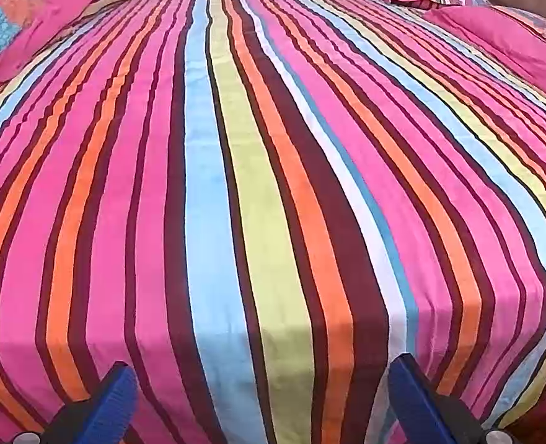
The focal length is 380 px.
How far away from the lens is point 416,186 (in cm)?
29.9

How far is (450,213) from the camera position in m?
0.277

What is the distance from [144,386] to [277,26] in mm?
658

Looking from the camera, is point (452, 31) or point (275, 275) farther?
point (452, 31)

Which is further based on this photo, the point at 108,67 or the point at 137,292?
the point at 108,67

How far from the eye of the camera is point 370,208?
0.277 m

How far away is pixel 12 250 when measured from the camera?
24.0cm

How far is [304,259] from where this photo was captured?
0.243m

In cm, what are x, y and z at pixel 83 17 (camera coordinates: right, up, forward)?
(-45.3, 52.2, 75.6)

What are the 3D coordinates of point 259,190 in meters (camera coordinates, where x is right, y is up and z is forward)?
(-0.010, 0.024, 0.287)

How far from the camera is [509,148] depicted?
371 millimetres

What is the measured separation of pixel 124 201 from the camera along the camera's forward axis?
0.277 m

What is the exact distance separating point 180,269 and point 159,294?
22 millimetres

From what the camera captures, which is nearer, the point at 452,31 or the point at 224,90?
the point at 224,90

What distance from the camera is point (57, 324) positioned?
0.674 ft

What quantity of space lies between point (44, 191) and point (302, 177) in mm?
220

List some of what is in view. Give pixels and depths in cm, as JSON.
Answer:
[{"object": "striped bed", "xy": [250, 190], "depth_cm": 28.8}]

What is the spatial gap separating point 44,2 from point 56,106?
50.2cm
